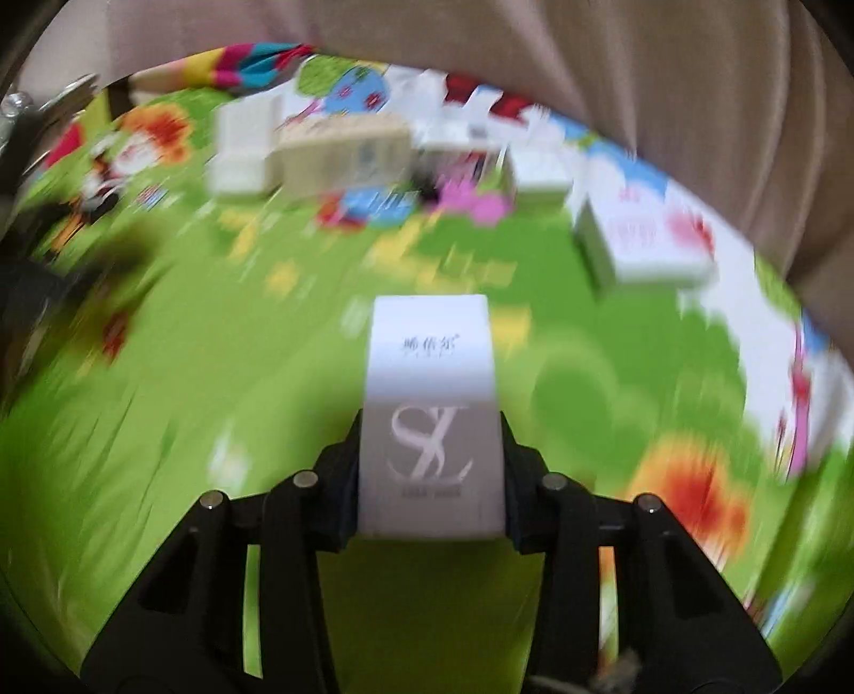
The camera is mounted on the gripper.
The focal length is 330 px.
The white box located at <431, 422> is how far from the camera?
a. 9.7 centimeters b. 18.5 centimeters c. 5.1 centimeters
a
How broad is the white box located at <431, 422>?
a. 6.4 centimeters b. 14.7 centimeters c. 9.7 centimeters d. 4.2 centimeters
d
